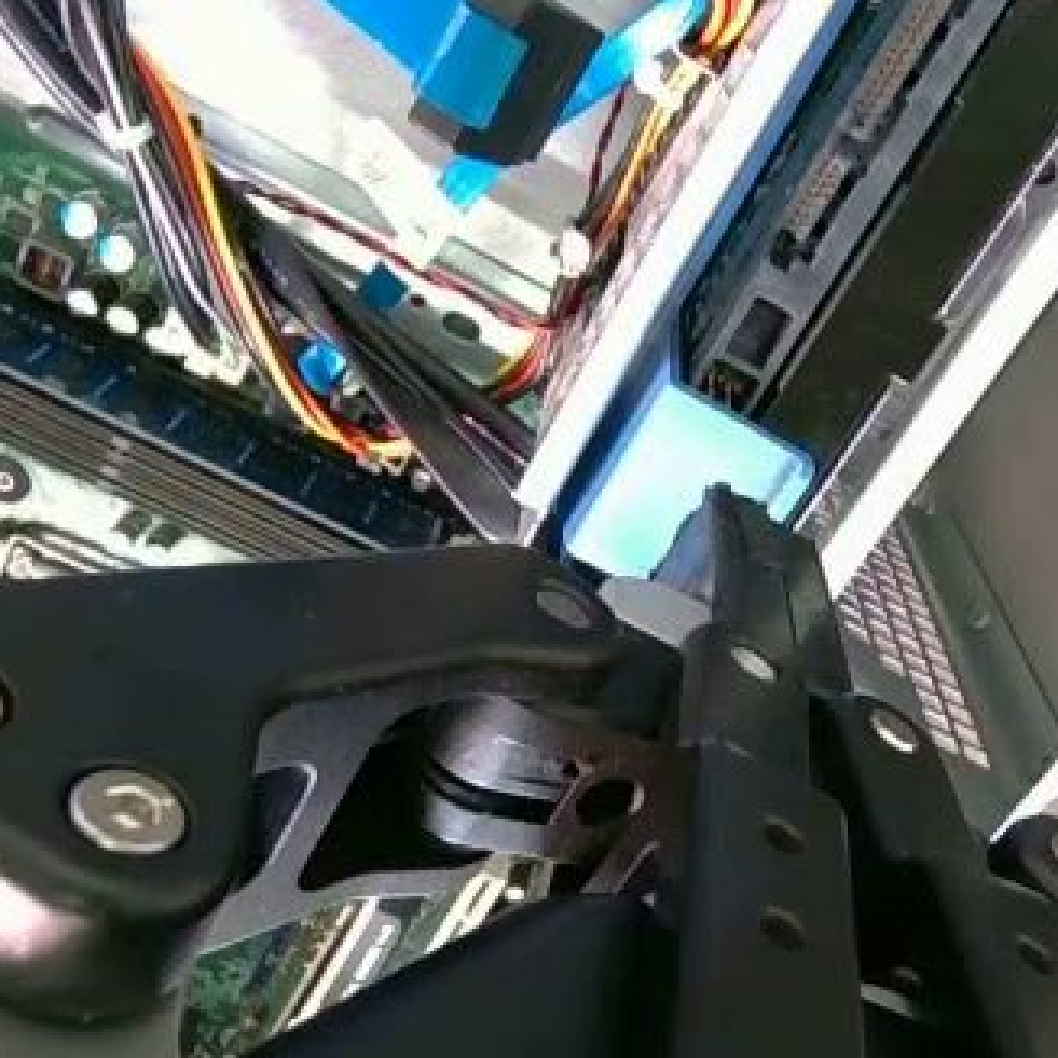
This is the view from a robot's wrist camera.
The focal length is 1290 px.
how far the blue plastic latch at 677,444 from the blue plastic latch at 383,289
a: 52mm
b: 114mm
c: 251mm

b

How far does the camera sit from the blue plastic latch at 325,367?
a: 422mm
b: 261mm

b

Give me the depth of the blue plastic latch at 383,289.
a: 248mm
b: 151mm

a

